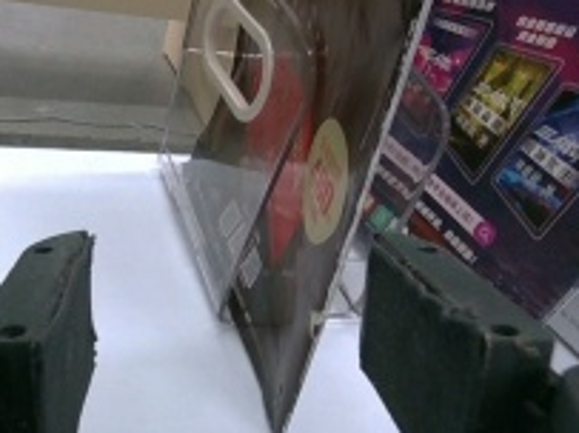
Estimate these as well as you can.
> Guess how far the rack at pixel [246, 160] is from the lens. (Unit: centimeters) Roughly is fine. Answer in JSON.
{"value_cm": 29}
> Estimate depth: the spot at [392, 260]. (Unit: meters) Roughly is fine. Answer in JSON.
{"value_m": 0.10}
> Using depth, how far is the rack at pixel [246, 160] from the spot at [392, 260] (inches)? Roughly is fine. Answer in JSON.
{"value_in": 8}
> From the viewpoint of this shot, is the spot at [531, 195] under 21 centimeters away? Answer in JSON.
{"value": false}
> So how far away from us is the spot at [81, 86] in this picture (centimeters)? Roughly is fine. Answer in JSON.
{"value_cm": 186}
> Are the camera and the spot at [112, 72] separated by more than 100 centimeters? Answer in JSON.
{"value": true}
